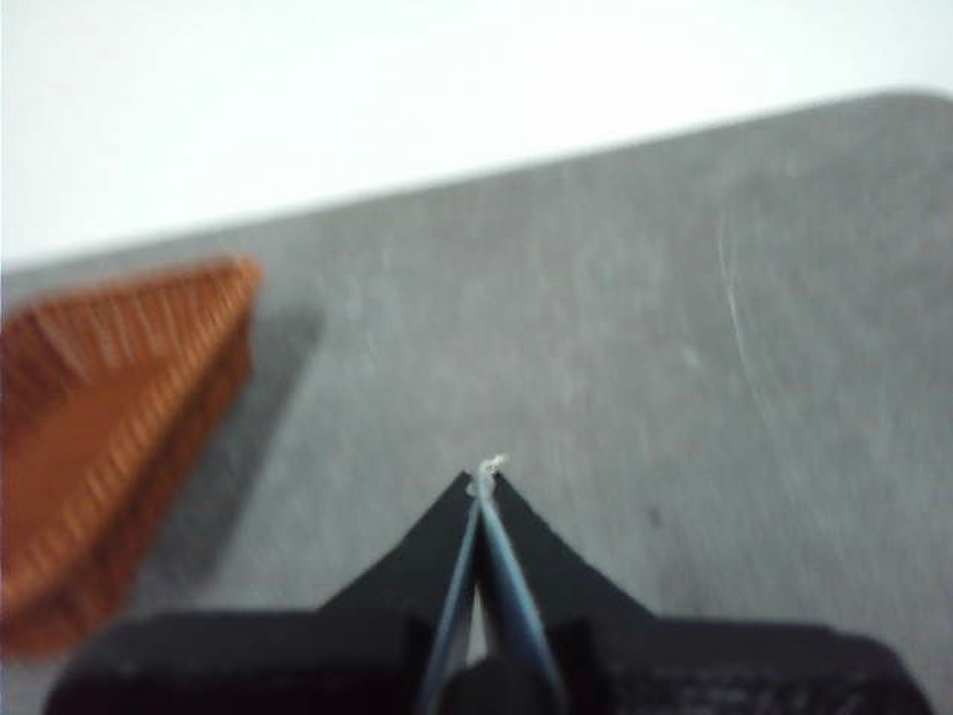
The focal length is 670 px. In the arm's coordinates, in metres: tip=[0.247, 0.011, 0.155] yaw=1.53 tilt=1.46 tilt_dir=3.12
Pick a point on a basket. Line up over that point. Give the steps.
Basket: at (104, 431)
Where the gripper would land: below the picture
Gap right in the picture ≈ -0.269 m
Gap up in the picture ≈ 0.255 m
Picture right, in the arm's axes = (cos(yaw), sin(yaw)) = (cos(1.53), sin(1.53)) = (0.041, 0.999)
Picture up, in the arm's axes = (-sin(yaw), cos(yaw)) = (-0.999, 0.041)
Move = gap right × picture right + gap up × picture up = -0.269 × (0.041, 0.999) + 0.255 × (-0.999, 0.041) = (-0.266, -0.258) m
Goal = tip + move = (0.247, 0.011) + (-0.266, -0.258) = (-0.019, -0.247) m
Distance to move = √((-0.266)² + (-0.258)²) = 0.371 m
Lined up before the move (within 0.02 m)? 0.371 ≥ 0.02, so no
